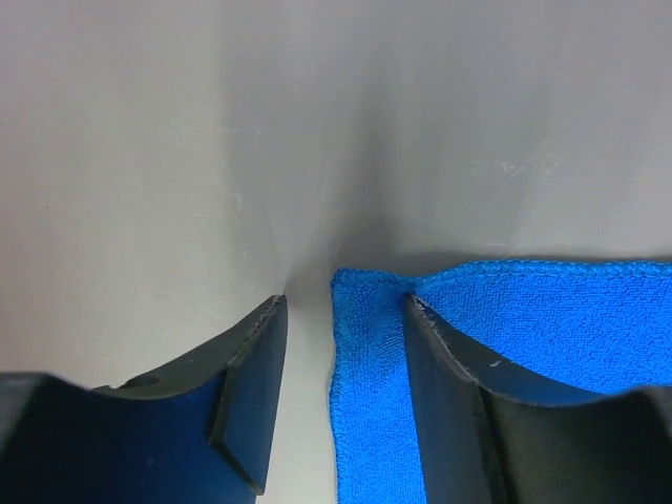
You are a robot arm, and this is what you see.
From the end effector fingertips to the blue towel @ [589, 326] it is 9.0 cm.
